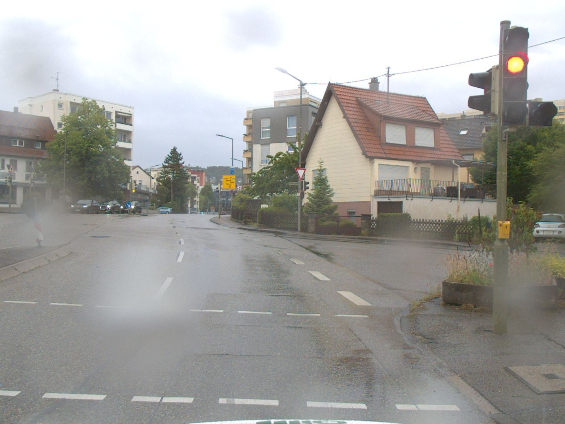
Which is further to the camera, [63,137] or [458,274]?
[63,137]

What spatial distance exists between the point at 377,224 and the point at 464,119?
3487 cm

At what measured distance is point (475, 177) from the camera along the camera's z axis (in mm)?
44508

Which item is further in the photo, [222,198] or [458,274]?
[222,198]

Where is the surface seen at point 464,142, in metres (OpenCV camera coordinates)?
(17.58, -6.36, 55.32)

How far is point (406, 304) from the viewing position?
9.35 meters

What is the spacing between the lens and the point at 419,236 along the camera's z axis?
28451 millimetres

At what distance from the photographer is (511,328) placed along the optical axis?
6.76 m

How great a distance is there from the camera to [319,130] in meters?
38.9

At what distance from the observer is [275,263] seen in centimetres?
1514

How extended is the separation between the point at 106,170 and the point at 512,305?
70.0 m

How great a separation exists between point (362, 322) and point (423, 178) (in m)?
29.5

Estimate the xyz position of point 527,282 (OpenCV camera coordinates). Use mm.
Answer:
(3489, 957, 8206)

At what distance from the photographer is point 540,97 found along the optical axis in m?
6.55

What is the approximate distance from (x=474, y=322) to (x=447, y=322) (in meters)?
0.33

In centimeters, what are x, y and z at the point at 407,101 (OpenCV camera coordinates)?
(873, -736, 3989)

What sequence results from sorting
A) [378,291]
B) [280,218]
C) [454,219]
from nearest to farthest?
[378,291] → [454,219] → [280,218]

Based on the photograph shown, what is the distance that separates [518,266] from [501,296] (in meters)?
1.70

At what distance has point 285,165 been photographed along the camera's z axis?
142 feet

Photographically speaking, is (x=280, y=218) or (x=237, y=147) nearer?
(x=280, y=218)

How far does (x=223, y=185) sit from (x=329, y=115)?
2749cm

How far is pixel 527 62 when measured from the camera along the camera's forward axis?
6534mm

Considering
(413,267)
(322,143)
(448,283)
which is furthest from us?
(322,143)
